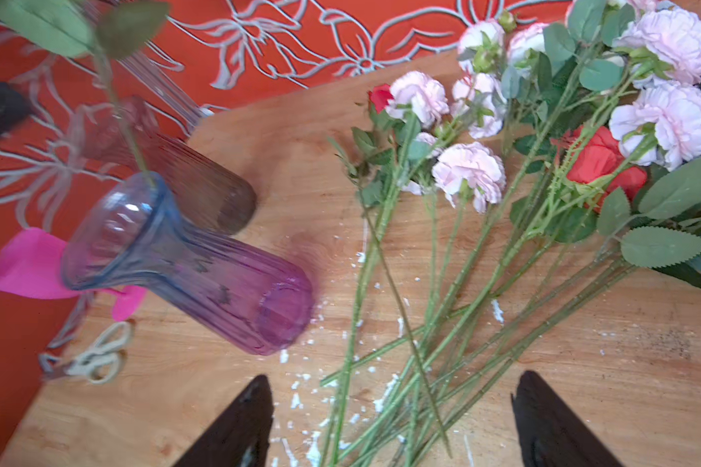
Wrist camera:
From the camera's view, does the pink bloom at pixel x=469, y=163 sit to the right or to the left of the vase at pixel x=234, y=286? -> Right
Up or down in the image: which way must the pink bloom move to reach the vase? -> Down
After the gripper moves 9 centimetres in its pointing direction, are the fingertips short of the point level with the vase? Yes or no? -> Yes
